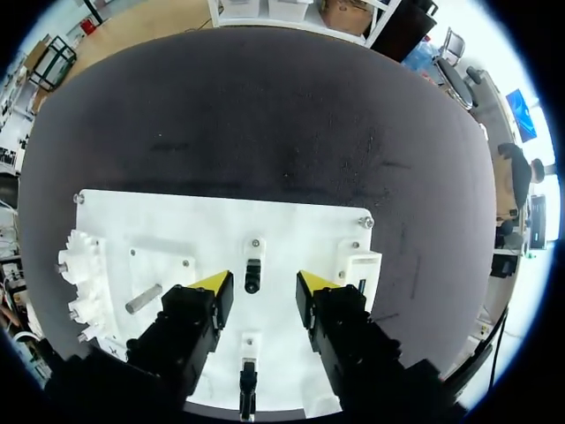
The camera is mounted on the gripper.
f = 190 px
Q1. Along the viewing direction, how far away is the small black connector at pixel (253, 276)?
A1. roughly 95 mm

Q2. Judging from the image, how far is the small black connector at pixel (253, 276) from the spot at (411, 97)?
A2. roughly 271 mm

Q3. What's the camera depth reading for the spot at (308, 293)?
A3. roughly 85 mm

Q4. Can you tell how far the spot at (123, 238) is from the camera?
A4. roughly 122 mm

